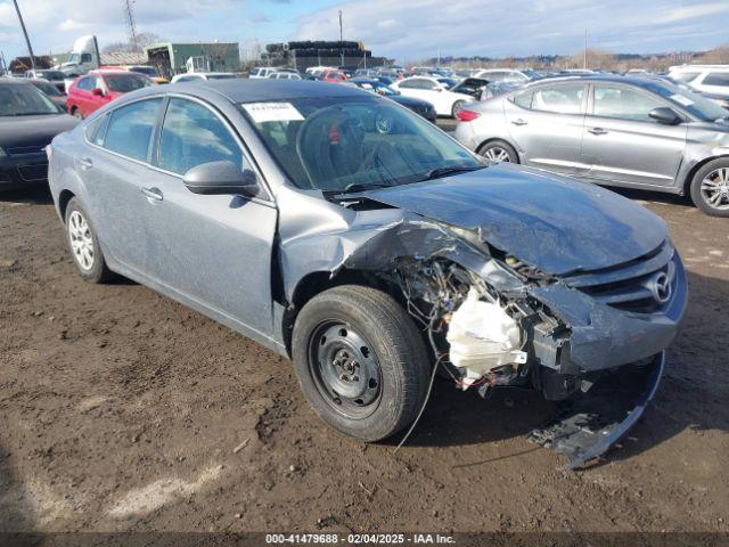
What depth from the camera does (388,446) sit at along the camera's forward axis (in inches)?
115

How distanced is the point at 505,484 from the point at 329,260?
1.30 m

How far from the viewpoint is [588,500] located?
101 inches

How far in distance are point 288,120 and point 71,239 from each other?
104 inches

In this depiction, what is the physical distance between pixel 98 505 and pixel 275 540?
32.4 inches

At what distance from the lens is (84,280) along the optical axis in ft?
16.8

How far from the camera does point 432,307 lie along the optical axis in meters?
2.76

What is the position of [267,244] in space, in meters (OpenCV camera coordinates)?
(-0.51, -0.15, 3.06)

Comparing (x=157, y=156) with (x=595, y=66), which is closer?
(x=157, y=156)

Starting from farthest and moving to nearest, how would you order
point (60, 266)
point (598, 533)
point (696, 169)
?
1. point (696, 169)
2. point (60, 266)
3. point (598, 533)

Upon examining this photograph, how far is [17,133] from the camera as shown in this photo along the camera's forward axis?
26.6 feet

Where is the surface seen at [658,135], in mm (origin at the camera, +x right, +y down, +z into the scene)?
(3650, -1716, 7316)

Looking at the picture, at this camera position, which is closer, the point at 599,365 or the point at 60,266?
the point at 599,365

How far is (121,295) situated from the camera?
15.8 ft

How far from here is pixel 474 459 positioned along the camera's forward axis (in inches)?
112

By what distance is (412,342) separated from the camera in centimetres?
264

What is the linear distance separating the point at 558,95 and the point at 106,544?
310 inches

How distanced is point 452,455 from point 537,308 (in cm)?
89

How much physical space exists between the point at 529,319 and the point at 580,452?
29.3 inches

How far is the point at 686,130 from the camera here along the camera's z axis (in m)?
7.15

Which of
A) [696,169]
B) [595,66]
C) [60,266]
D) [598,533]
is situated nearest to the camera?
[598,533]

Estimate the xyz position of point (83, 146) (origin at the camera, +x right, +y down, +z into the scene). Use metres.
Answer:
(-2.19, -0.99, 4.61)

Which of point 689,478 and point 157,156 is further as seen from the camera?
point 157,156
